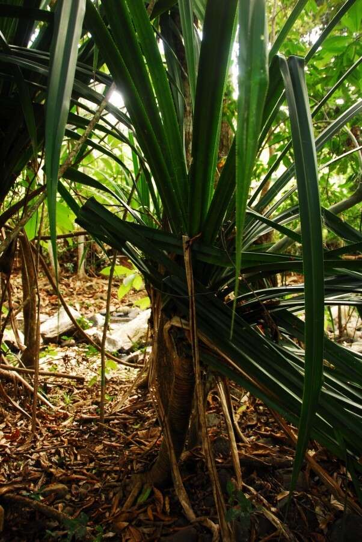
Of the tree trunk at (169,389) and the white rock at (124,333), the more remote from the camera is the white rock.
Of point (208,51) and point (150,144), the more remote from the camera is point (150,144).
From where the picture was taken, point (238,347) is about 1.4 metres away.
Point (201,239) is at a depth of 1.4 metres.
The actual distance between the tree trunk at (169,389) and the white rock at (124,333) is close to 2.7 metres.
